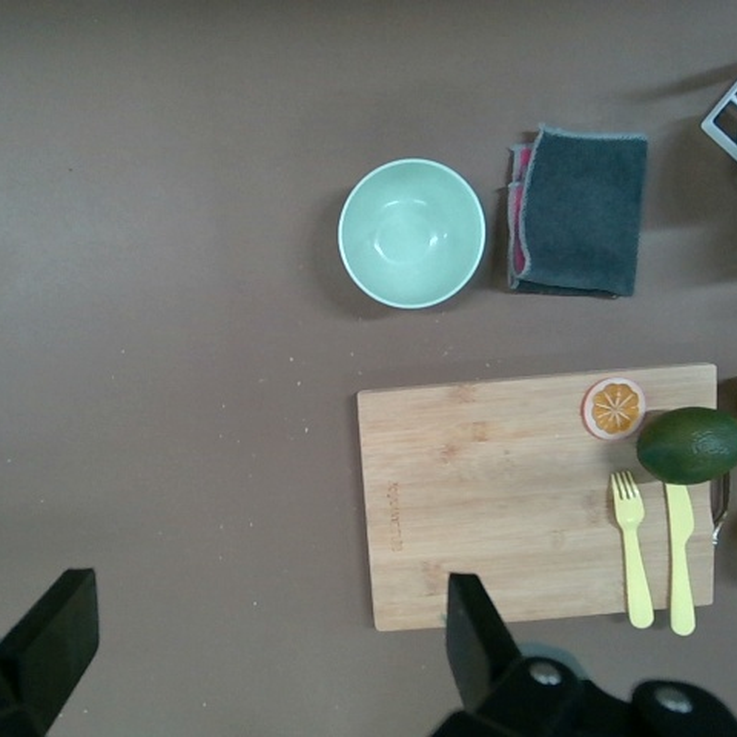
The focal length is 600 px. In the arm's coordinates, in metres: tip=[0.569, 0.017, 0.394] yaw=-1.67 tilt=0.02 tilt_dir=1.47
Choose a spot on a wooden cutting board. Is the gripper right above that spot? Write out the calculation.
Wooden cutting board: at (489, 475)
Going straight down, the gripper lands at: (311, 385)
Gap right in the image ≈ 0.164 m
Gap up in the image ≈ -0.084 m
Image right, in the arm's axes = (cos(yaw), sin(yaw)) = (cos(-1.67), sin(-1.67)) = (-0.099, -0.995)
Image up, in the arm's axes = (-sin(yaw), cos(yaw)) = (0.995, -0.099)
Move = gap right × image right + gap up × image up = 0.164 × (-0.099, -0.995) + (-0.084) × (0.995, -0.099) = (-0.100, -0.155) m
Target = tip + move = (0.569, 0.017) + (-0.100, -0.155) = (0.469, -0.138) m
Distance to move = √((-0.100)² + (-0.155)²) = 0.184 m
Lined up (within 0.02 m)? 0.184 ≥ 0.02, so no
